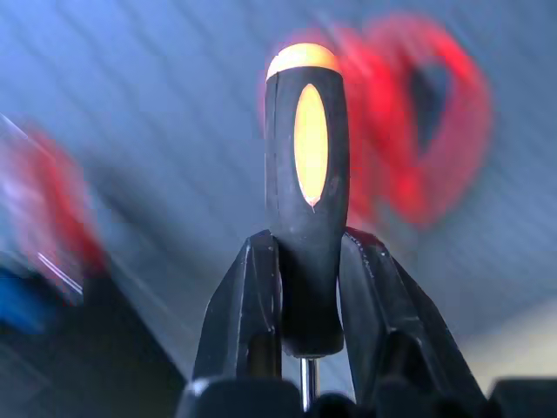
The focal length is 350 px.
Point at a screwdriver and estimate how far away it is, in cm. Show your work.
Pixel: (305, 199)
Edges: (271, 226), (345, 225)
Size in the image = sqrt((345 - 271)^2 + (226 - 225)^2) = 74 px
Physical size ≈ 2.0 cm
Distance = focal length * physical size / size in the image = 350 * 2.0 / 74 = 9.5 cm
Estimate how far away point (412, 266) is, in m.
0.23
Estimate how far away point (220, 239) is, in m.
0.22
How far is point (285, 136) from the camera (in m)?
0.09
